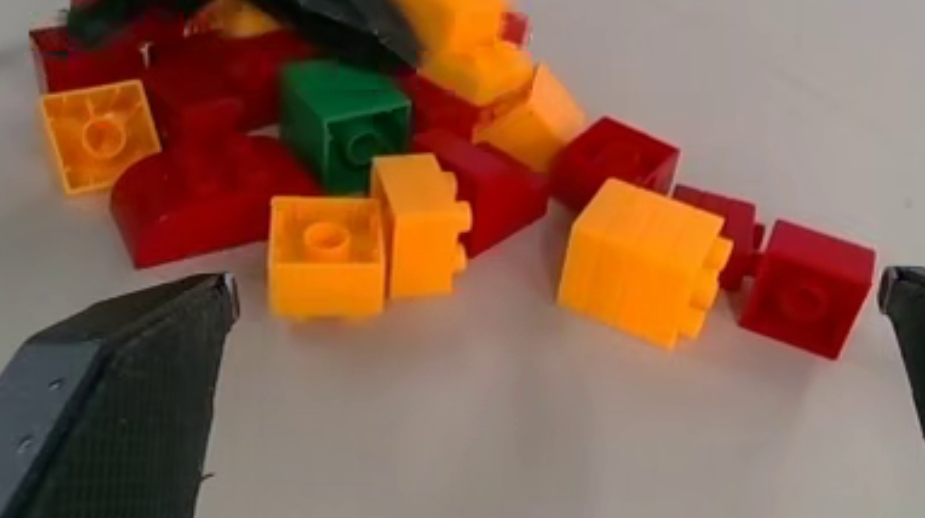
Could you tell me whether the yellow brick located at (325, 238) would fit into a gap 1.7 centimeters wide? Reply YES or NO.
NO.
